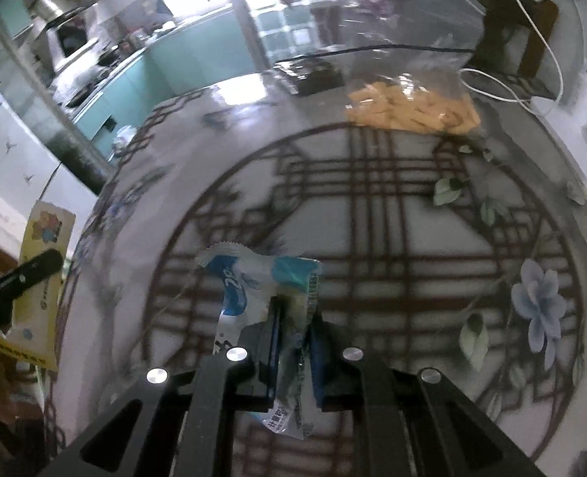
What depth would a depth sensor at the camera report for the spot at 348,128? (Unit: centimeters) It's about 27.8 centimeters away.
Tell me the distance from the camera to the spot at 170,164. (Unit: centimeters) It's 33.5 centimeters away.
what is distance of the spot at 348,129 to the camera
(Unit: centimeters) Roughly 27.7 centimeters.
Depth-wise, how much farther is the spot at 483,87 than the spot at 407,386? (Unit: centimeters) Approximately 20.6 centimeters.
